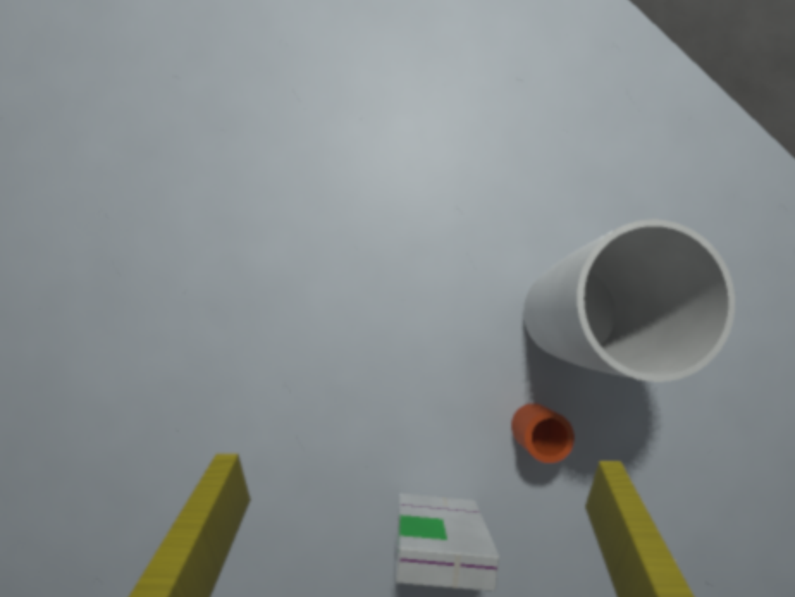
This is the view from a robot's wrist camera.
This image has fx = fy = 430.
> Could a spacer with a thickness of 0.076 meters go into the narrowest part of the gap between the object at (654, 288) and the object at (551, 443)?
no
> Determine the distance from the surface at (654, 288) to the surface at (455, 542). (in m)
0.199
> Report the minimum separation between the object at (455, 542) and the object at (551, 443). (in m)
0.053
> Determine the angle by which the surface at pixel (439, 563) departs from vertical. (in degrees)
90
